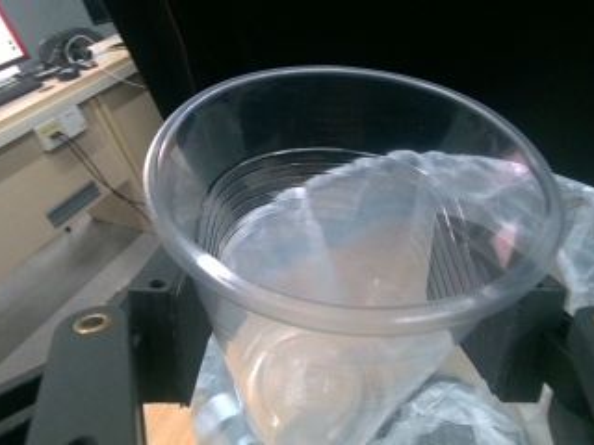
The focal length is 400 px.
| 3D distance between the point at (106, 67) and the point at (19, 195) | 0.55 m |
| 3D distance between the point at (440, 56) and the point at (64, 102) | 1.18 m |
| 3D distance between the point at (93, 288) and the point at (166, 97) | 0.85 m |
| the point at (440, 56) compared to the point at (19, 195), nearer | the point at (440, 56) |
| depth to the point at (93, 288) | 1.64 m |
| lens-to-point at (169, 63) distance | 1.32 m |
